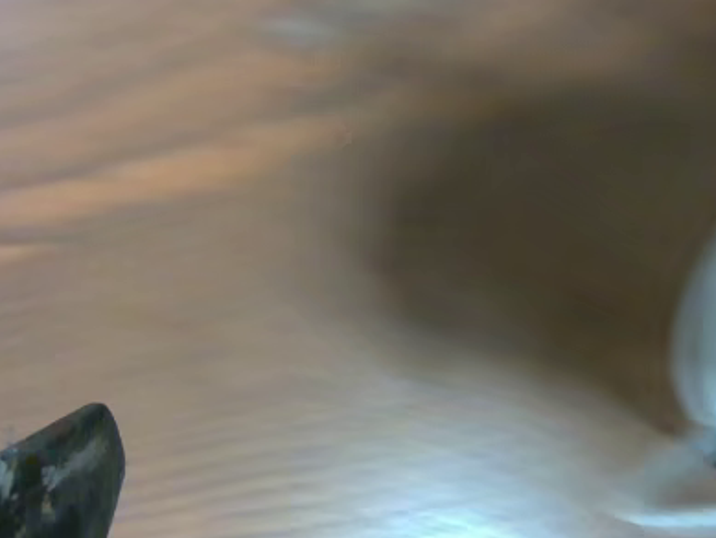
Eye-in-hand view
Q1. Tell me how far into the scene the spot at pixel (497,279) sits, measured from the camera. Round it.
A1. ~16 cm

Q2. For this image, determine the depth of the spot at pixel (562,317). Round it.
A2. ~15 cm

Q3. Which of the spot at pixel (536,61) or the spot at pixel (115,288) is the shorter distance from the camera?
A3. The spot at pixel (536,61)

Q4. I'd like to know which is nearer the camera: the spot at pixel (293,10) or the spot at pixel (24,93).
A4. The spot at pixel (293,10)

Q5. Estimate the camera's range to the spot at pixel (273,299). Round it.
A5. ~18 cm

Q6. Measure how far the spot at pixel (273,299) and the spot at pixel (562,317) are from each other. Round it.
A6. ~8 cm

